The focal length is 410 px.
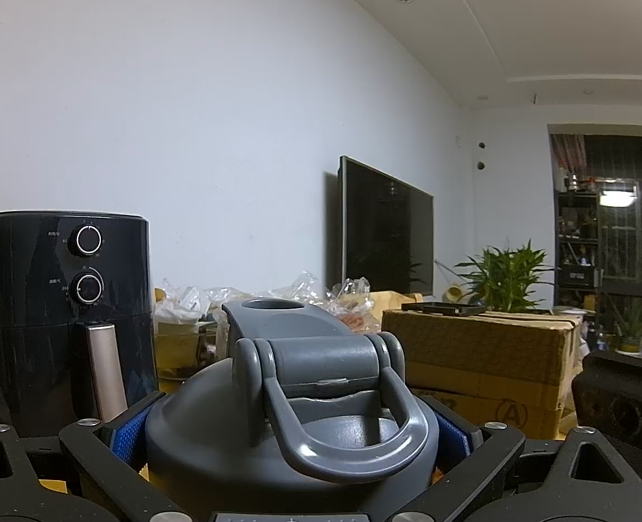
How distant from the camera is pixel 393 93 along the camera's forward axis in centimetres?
211.8

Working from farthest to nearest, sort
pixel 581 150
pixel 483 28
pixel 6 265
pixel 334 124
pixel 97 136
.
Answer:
pixel 581 150, pixel 483 28, pixel 334 124, pixel 97 136, pixel 6 265

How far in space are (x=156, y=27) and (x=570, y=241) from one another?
3.210 meters

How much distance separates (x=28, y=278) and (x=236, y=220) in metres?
0.862

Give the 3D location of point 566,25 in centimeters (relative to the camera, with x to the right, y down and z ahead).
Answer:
(148.0, -144.6, 182.6)

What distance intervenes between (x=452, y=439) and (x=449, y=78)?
3039mm

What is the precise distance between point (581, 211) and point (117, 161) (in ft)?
10.986

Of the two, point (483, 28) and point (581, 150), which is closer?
point (483, 28)

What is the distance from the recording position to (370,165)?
1.874m

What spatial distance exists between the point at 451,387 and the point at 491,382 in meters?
0.051

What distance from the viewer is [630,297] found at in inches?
105.90

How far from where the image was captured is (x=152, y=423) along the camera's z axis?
93 mm

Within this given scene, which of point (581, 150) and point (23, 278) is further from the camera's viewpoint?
point (581, 150)

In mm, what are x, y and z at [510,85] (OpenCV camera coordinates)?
(1440, -1361, 2682)

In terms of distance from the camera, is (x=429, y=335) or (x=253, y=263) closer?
(x=429, y=335)

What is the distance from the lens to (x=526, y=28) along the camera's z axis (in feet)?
6.383

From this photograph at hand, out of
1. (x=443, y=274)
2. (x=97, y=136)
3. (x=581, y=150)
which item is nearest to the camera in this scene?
(x=97, y=136)

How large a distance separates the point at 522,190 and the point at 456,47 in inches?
50.47

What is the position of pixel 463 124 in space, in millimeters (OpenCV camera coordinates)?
(1196, -1155, 3166)

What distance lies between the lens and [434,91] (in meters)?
2.671

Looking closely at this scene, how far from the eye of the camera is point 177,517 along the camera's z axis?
0.056 metres

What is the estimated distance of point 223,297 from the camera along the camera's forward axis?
2.233ft

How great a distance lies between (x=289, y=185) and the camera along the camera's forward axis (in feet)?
4.649
